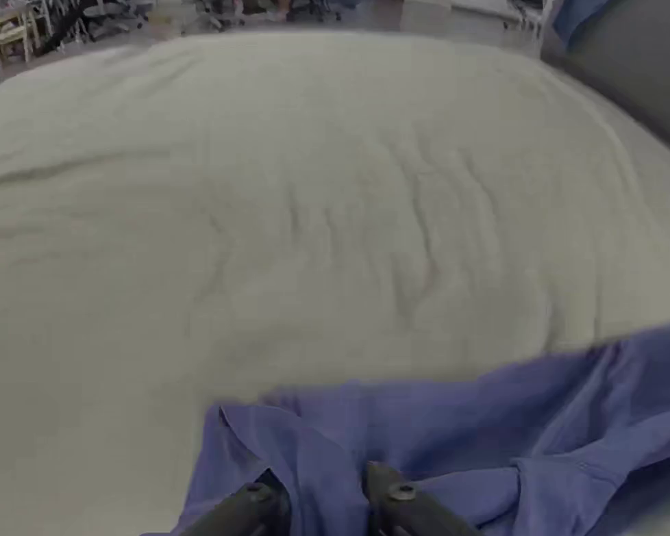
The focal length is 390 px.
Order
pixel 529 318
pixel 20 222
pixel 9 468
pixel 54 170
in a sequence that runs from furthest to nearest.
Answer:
pixel 54 170, pixel 20 222, pixel 529 318, pixel 9 468

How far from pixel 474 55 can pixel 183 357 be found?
1.274 meters

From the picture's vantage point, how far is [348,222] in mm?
421

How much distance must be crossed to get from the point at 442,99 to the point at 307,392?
682 mm

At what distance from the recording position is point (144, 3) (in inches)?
151.82

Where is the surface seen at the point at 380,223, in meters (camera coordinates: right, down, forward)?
(0.050, -0.049, 0.422)

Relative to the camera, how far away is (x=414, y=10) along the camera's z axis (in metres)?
5.401

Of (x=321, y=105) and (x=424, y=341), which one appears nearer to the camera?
(x=424, y=341)

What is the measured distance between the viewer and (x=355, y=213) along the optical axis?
1.425ft

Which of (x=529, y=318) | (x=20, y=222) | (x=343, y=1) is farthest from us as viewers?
(x=343, y=1)

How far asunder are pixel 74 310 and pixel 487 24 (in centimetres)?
727.0

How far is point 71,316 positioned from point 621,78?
1.431 m

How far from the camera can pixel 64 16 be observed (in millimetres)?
3265

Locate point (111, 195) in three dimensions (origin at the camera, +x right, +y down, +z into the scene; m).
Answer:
(-0.283, -0.097, 0.441)

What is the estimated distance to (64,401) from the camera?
0.252 meters

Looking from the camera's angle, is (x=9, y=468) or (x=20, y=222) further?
(x=20, y=222)

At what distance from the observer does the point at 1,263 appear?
0.350m

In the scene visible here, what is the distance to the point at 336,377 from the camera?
0.944 feet

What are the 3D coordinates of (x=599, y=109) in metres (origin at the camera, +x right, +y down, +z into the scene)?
(0.756, -0.468, 0.901)

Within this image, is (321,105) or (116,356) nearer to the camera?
(116,356)

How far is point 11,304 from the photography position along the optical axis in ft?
1.021

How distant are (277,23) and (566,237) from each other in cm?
421.6

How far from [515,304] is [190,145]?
479mm
